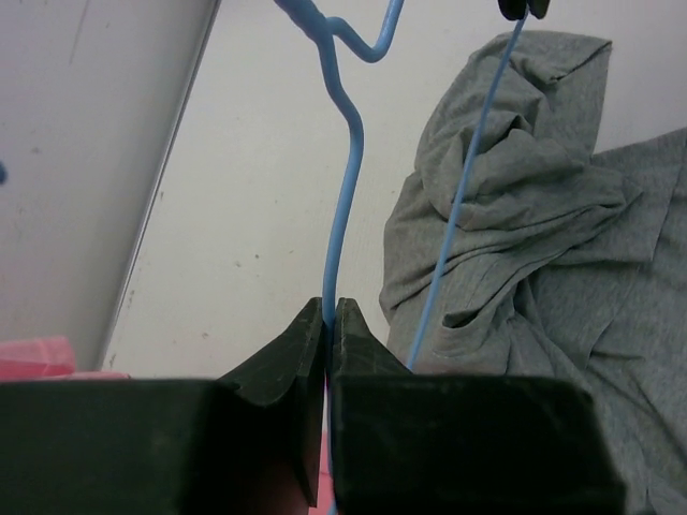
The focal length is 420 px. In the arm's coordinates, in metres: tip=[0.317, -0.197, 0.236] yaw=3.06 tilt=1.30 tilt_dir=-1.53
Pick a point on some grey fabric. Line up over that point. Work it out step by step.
Grey fabric: pixel (564, 284)
Where the gripper would land: (458, 380)
Error right in the picture ≈ 0.092 m
Error up in the picture ≈ 0.068 m
Picture right, in the arm's axes = (cos(yaw), sin(yaw)) = (cos(3.06), sin(3.06)) = (-0.997, 0.082)
Picture up, in the arm's axes = (-sin(yaw), cos(yaw)) = (-0.082, -0.997)
Move = error right × picture right + error up × picture up = 0.092 × (-0.997, 0.082) + 0.068 × (-0.082, -0.997) = (-0.097, -0.060) m
New position = tip + move = (0.317, -0.197) + (-0.097, -0.060) = (0.220, -0.257) m
Distance to move = √((-0.097)² + (-0.060)²) = 0.114 m
Already lined up (within 0.02 m)? 0.114 ≥ 0.02, so no
